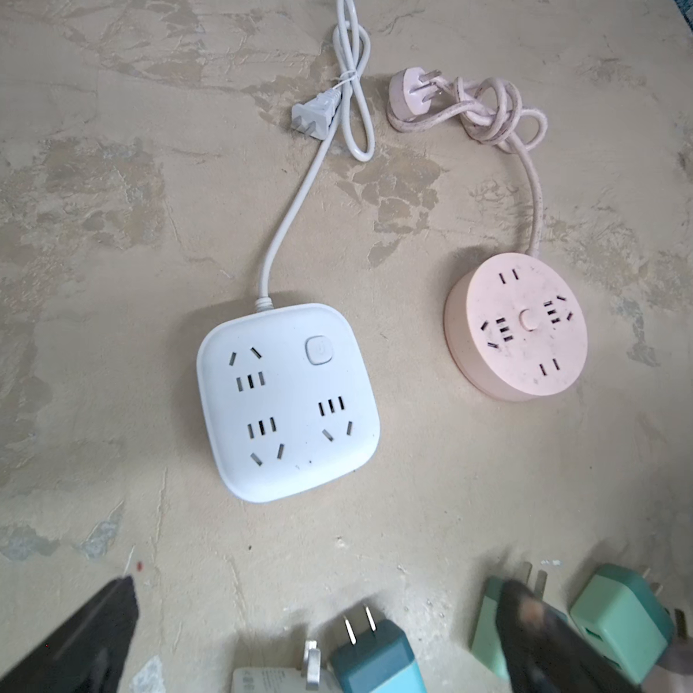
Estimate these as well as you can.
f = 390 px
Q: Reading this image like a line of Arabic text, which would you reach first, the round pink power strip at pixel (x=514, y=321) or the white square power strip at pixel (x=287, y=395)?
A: The round pink power strip.
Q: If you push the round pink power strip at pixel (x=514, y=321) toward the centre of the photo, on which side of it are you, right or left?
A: Right.
